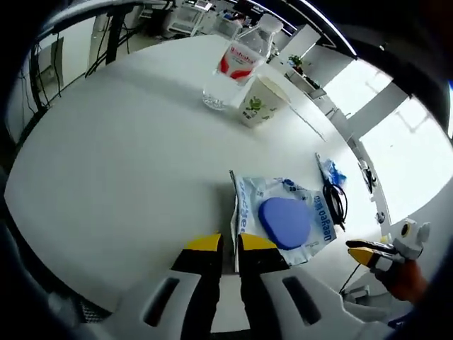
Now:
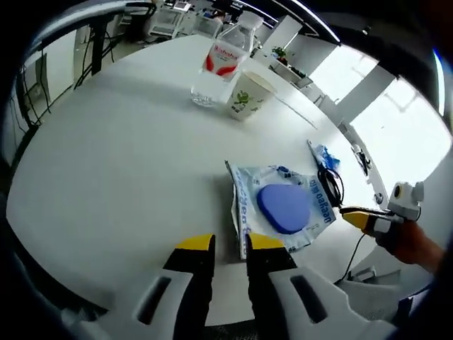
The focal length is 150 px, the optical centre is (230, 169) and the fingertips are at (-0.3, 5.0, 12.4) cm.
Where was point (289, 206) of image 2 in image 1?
[290, 221]
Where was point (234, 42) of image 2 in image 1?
[252, 45]
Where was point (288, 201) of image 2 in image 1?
[290, 216]
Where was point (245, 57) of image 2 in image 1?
[262, 61]
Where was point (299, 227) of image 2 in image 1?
[298, 243]
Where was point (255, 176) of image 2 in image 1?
[259, 187]
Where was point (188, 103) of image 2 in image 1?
[199, 103]
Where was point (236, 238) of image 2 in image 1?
[232, 251]
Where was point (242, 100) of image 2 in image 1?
[254, 106]
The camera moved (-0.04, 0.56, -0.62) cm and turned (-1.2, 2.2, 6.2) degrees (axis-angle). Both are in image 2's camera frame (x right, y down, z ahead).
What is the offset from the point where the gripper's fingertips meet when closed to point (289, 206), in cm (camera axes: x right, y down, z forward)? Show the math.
Same point in image 1: (290, 221)
Lens distortion: small
Corrected for the turn = (290, 221) rotated by (1.2, -2.2, -6.2) degrees = (288, 210)
Disparity in y = 210 - 206 = 4 px, too small to triangulate
Depth: about 19.3 cm
Right of the camera: about 8.1 cm
Down from the camera: about 5.2 cm
From the fingertips = (right, down, depth) - fingertips = (8.1, 5.2, 19.3) - (-0.3, 5.0, 12.4) = (8.4, 0.2, 6.9) cm
Between the fingers? no
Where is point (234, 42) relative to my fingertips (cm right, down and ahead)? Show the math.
Same point in image 1: (252, 45)
Lens distortion: too large to triangulate
Depth: about 14.7 cm
Right of the camera: about 0.5 cm
Down from the camera: about -17.0 cm
From the fingertips = (right, down, depth) - fingertips = (0.5, -17.0, 14.7) - (-0.3, 5.0, 12.4) = (0.8, -22.0, 2.3) cm
Between the fingers? no
